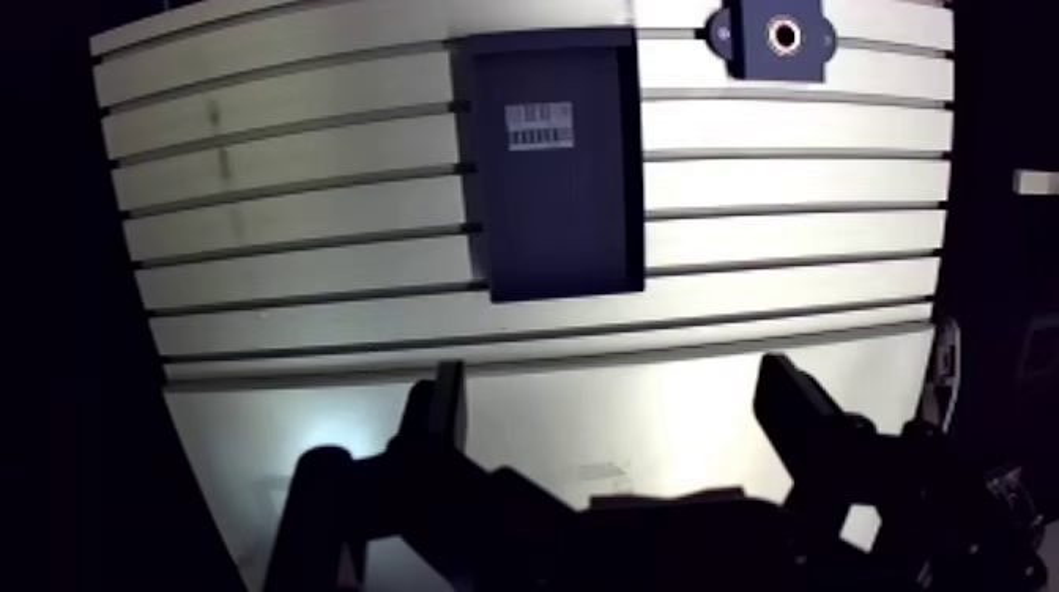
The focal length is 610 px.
object width the white label located at [538, 125] (millimeters)	51
the flat dark tray located at [553, 164] depth estimate (millimeters)	465
sensor-to-small dark housing block located at [769, 38] distance (millimeters)	407
